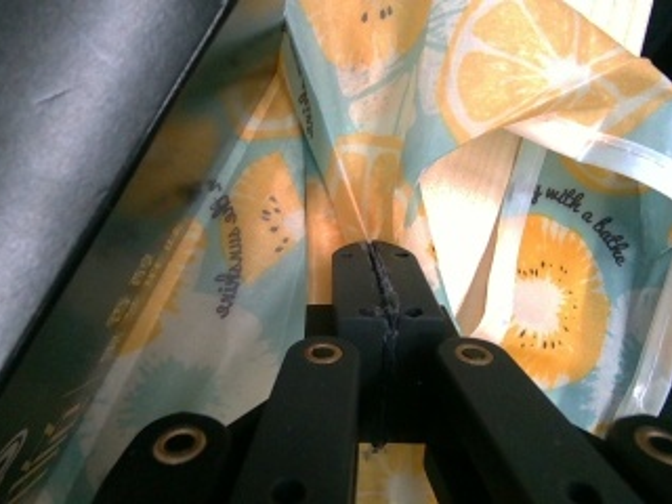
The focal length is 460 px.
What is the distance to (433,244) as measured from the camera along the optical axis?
96 mm

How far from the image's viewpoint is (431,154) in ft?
0.287

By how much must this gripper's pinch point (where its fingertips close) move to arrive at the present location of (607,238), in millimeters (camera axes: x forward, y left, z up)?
(8, -63, 10)

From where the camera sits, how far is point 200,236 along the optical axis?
10.6cm

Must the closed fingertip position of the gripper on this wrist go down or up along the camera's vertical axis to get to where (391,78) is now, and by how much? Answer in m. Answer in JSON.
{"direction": "up", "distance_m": 0.041}

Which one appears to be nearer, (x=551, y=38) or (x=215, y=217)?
(x=551, y=38)

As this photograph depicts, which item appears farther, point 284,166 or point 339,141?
point 284,166

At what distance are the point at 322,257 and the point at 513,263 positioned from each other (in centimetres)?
4.3

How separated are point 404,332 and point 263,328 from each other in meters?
0.042

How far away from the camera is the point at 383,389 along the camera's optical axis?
0.258 feet

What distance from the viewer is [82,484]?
0.316 feet

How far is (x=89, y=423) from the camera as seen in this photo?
9.8 cm

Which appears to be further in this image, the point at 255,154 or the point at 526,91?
the point at 255,154

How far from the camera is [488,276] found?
9.7 cm

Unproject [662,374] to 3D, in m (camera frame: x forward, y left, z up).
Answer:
(0.099, -0.071, -0.027)

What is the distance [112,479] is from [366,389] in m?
0.042

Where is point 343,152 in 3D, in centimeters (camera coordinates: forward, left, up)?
(9.2, -0.1, 2.0)

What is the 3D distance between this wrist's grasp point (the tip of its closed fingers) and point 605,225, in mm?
63

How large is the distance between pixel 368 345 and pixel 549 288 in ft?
0.160

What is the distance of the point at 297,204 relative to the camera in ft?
0.368

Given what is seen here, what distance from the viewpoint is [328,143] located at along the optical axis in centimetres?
9.1

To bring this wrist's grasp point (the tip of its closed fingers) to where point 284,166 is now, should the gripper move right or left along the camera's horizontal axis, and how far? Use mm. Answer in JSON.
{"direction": "left", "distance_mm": 21}

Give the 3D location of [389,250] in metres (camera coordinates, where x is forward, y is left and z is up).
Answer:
(0.094, -0.011, 0.000)

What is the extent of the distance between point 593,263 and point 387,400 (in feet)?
0.233

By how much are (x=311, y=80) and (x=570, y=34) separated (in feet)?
0.165
